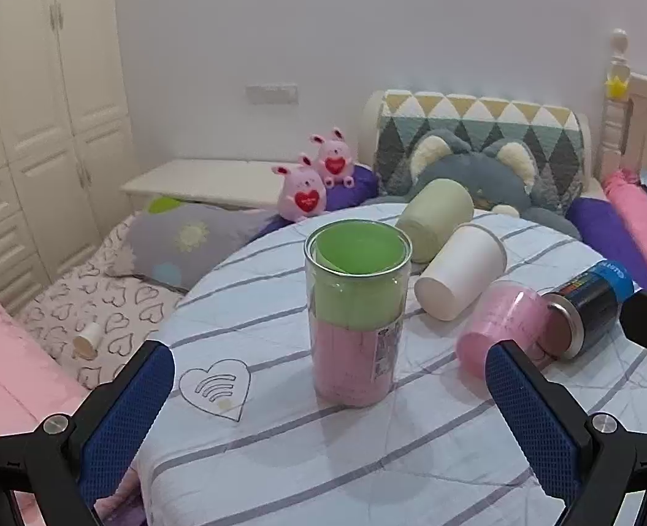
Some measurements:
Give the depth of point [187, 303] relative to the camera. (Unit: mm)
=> Estimated at 413 mm.
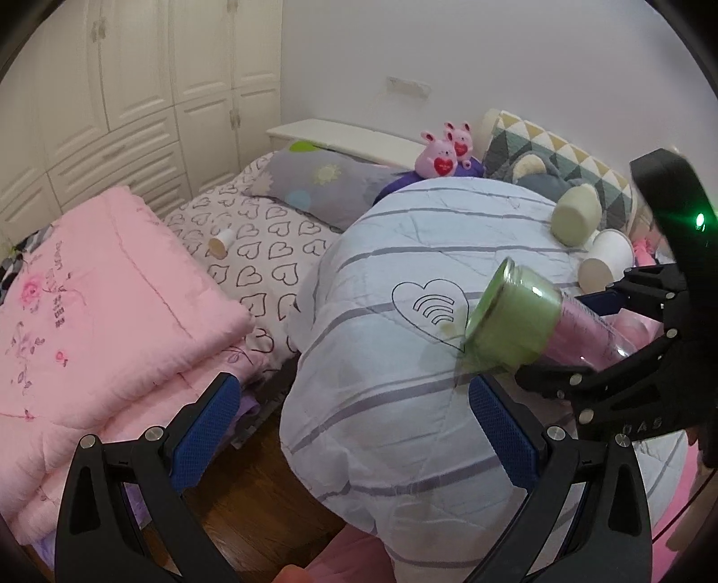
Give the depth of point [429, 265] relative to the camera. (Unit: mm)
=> Estimated at 243 mm.
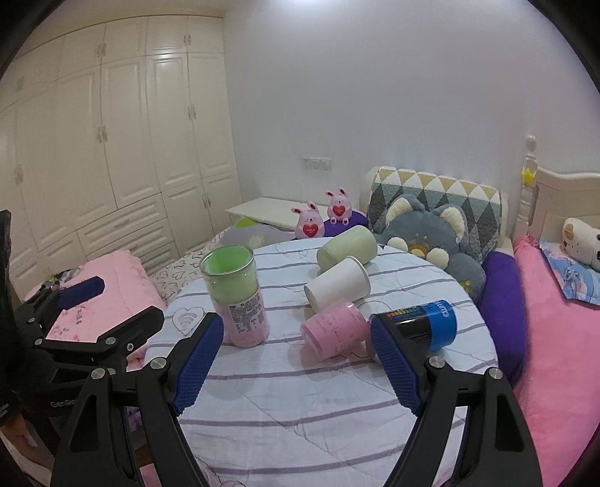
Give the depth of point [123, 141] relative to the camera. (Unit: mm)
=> Estimated at 1235 mm.
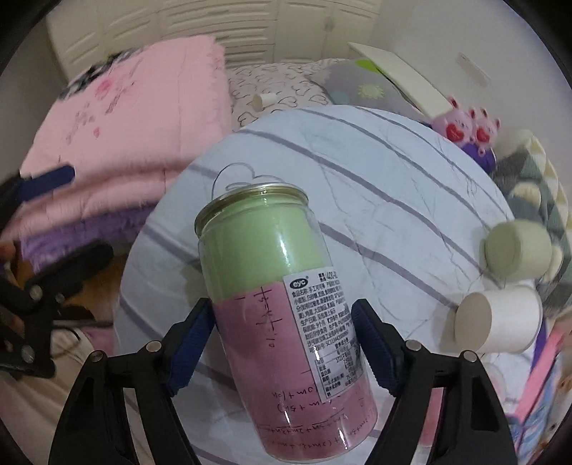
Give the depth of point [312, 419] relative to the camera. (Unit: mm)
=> Estimated at 70 mm.
